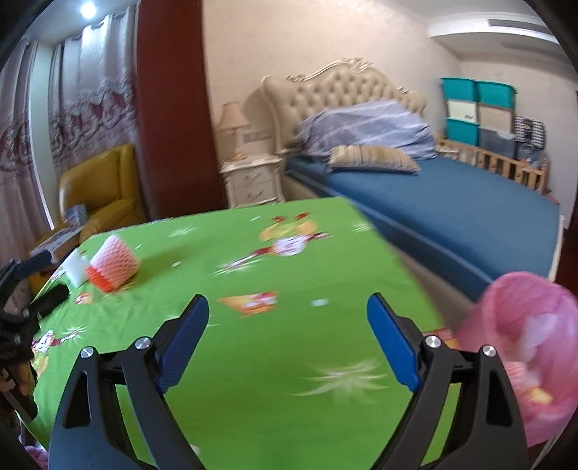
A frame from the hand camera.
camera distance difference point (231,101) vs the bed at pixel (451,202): 0.89 meters
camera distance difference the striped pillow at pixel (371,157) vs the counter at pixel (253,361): 0.98 meters
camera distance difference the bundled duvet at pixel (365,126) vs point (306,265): 1.20 meters
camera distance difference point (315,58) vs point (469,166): 0.25 meters
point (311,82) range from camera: 1.67 meters
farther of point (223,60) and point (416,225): Point (223,60)
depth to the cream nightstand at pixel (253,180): 1.65 meters
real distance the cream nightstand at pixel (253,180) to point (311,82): 1.10 meters
